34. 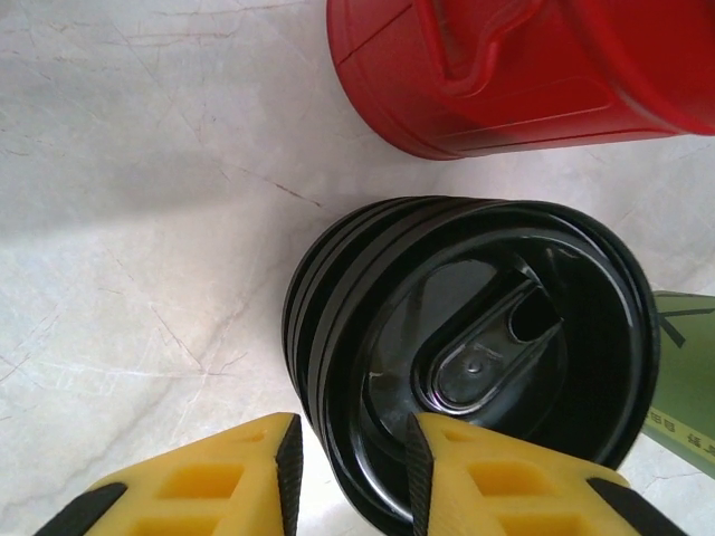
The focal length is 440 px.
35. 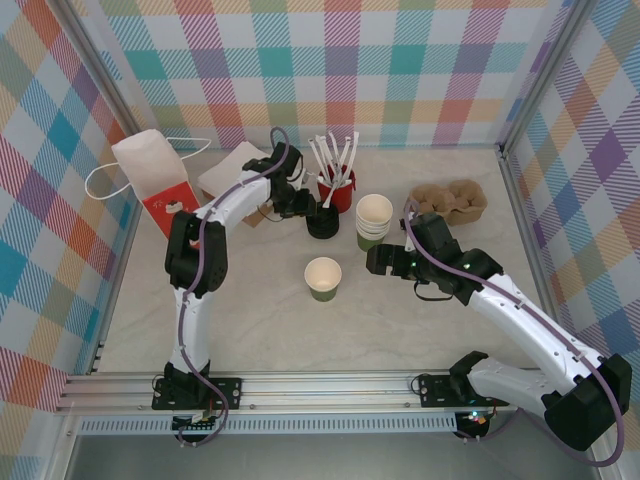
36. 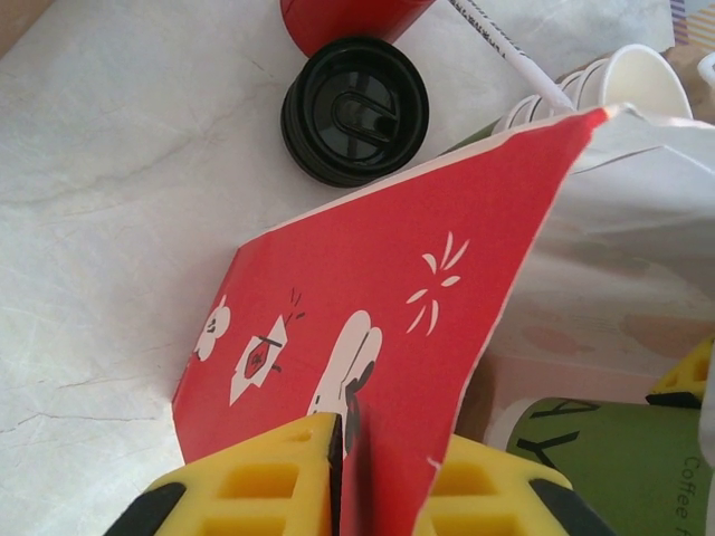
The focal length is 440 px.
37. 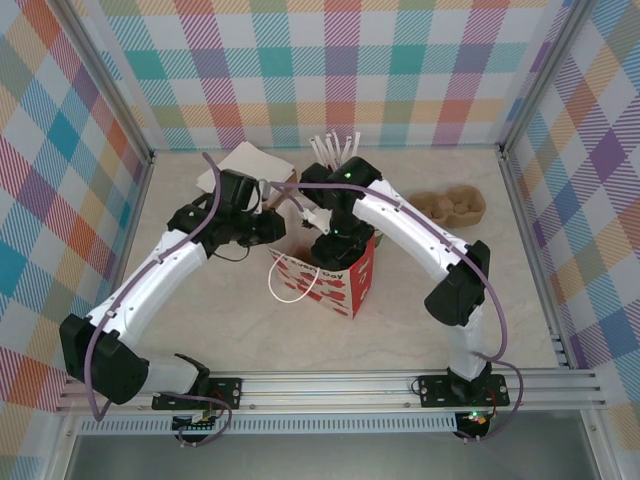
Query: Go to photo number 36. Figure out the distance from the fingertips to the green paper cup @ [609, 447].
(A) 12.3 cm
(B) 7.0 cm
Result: A
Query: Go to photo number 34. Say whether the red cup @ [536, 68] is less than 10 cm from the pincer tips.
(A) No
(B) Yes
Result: B
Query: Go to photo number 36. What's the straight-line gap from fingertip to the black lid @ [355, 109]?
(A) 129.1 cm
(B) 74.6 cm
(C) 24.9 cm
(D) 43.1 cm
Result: C
